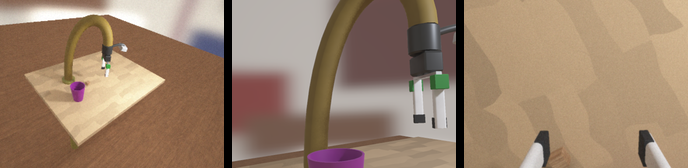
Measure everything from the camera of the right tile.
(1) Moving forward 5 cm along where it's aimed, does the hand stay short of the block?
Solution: Yes
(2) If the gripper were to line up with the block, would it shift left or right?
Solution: Left
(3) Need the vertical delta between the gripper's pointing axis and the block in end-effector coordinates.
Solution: 8.9 cm down
